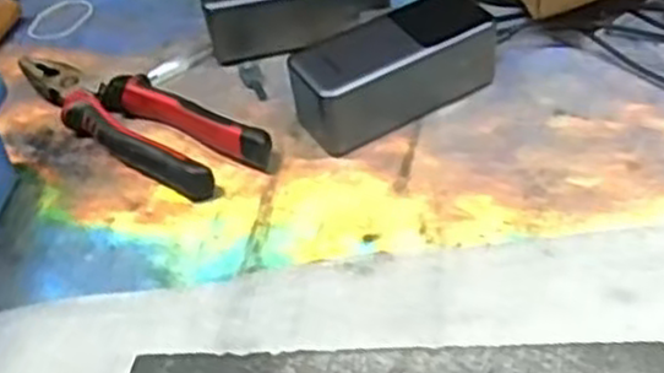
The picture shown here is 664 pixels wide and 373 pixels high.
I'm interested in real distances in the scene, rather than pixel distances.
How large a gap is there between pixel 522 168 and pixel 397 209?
0.082 m

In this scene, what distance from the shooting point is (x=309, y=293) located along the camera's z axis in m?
0.475

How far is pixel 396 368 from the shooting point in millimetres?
373

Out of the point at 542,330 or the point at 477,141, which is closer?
the point at 542,330

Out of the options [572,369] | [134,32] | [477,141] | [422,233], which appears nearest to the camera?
[572,369]

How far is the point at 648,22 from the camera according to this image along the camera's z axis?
602 mm

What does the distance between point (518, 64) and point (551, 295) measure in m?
0.199

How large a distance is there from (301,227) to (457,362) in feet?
0.549

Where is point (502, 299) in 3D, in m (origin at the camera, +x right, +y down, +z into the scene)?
(0.089, 0.059, 0.458)

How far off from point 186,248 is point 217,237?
0.018 metres

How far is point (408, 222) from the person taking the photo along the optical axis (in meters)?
0.504

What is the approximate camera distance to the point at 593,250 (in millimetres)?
471

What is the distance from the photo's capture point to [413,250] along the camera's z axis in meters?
0.489

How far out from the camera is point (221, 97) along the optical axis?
0.605 m

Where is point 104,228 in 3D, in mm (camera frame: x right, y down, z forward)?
(-133, 25, 531)

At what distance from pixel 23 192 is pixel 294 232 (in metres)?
0.177

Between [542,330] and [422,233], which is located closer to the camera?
[542,330]

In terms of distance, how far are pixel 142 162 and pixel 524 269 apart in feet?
0.796

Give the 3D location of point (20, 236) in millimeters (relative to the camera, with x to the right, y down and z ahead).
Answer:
(-184, 29, 539)

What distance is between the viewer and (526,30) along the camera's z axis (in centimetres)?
61.2

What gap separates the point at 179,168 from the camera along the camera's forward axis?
1.753 feet

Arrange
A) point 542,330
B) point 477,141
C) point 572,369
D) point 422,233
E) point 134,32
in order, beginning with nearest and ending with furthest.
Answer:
point 572,369 < point 542,330 < point 422,233 < point 477,141 < point 134,32
